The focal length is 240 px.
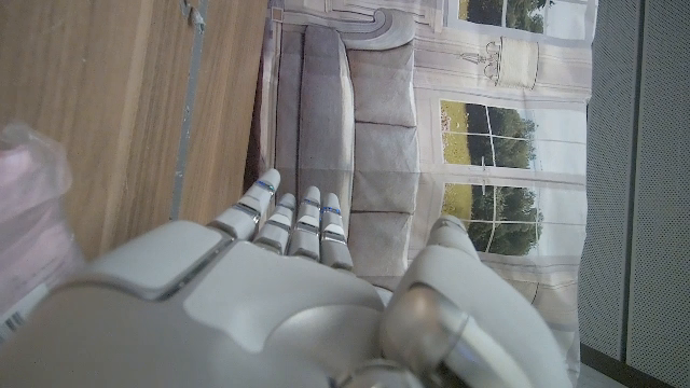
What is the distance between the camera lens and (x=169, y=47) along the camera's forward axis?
0.21 meters

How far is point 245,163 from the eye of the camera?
1.695 feet

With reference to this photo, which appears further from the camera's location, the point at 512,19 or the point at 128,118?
the point at 512,19

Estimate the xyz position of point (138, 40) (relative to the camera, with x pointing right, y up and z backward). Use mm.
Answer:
(-154, 110, -175)

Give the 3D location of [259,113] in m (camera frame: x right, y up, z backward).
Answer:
(-0.196, 0.179, -0.524)

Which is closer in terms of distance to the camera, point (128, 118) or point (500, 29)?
point (128, 118)

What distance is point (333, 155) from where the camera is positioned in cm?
52.5

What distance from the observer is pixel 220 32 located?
1.035 ft

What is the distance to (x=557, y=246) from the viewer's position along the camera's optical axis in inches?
24.52

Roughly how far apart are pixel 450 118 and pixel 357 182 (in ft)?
0.90

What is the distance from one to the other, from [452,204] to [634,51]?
4.334 ft

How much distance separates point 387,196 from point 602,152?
1.28 metres

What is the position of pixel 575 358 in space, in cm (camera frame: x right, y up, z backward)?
(63.2, -40.2, -66.9)

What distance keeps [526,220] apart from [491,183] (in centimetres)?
13.0

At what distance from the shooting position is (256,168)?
51.8 cm

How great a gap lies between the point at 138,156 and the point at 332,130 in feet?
1.24

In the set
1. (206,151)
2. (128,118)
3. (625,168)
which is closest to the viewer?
(128,118)

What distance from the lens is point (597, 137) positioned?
1.15 meters

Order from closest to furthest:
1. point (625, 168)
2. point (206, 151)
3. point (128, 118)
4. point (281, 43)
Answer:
point (128, 118), point (206, 151), point (281, 43), point (625, 168)

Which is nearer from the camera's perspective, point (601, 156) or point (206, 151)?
point (206, 151)

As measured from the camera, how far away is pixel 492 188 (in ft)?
1.87

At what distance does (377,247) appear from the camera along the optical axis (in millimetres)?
575

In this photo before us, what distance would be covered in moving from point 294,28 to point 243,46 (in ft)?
0.59
